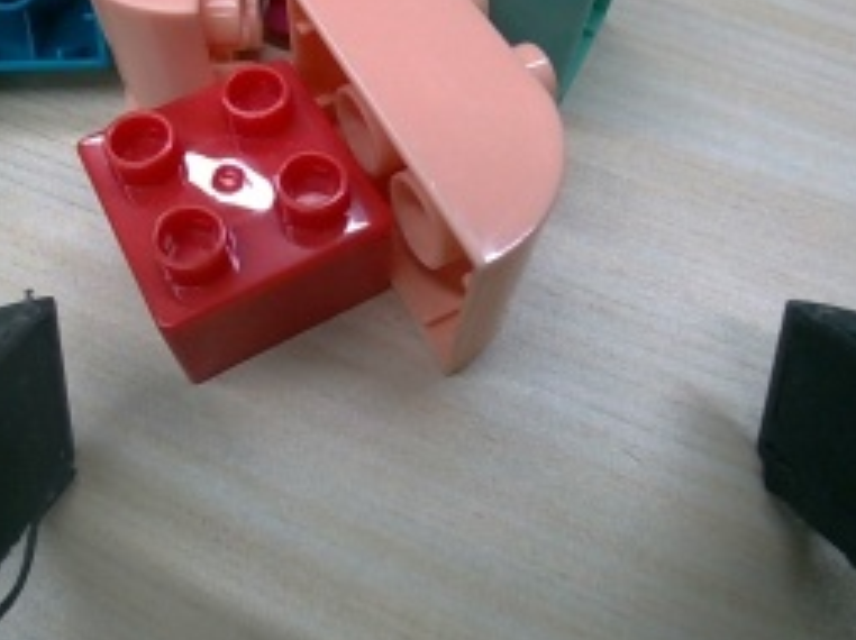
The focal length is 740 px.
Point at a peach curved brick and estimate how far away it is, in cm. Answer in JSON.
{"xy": [443, 146], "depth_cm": 8.1}
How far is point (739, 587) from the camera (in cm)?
8.9
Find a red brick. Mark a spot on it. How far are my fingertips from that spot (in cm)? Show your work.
Where the fingertips would meet: pixel (403, 318), depth ≈ 11.2 cm
Red brick: pixel (234, 220), depth ≈ 9.1 cm
Forward = object depth - fingertip depth = 9.1 - 11.2 = -2.1 cm
Right of the fingertips ≈ -2.3 cm
Down from the fingertips ≈ -1.3 cm
Total distance = √(forward² + right² + down²) = √((-2.1)² + (-2.3)² + (-1.3)²) = 3.4 cm
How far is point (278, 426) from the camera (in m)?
0.099
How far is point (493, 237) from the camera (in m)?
0.076
